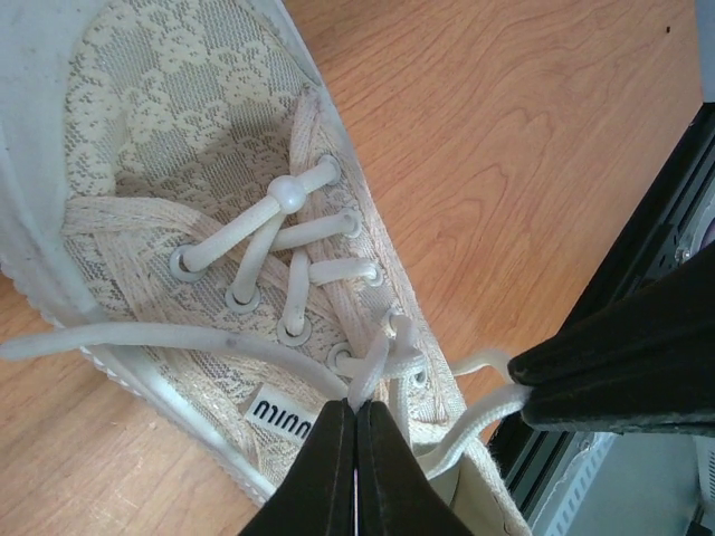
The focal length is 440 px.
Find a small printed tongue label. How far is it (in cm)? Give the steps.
Location: (274, 412)
Edge pixels: (270, 431), (288, 396)
Span in pixels = √((288 - 270)² + (431 - 396)²) = 39 px
True span ≈ 1.1 cm
Distance = focal length · true span / span in pixels = 440 · 1.1 / 39 = 12.4 cm
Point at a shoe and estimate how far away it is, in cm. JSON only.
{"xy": [192, 226], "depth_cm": 10.6}
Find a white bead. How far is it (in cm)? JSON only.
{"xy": [286, 189], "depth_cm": 10.8}
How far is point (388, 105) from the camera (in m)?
0.198
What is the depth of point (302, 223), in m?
0.116
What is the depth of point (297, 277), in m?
0.113
